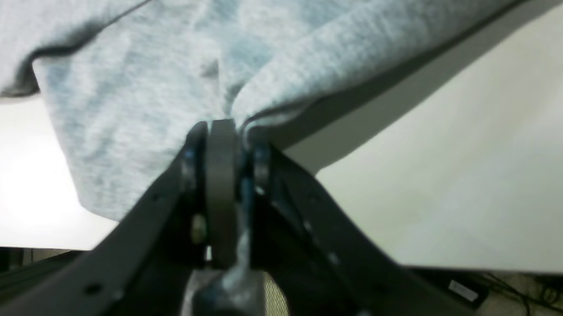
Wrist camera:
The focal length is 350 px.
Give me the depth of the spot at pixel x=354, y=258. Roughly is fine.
0.07 metres

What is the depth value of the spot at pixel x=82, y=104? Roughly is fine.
0.15 metres

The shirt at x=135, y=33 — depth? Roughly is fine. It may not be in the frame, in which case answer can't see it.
0.15 metres

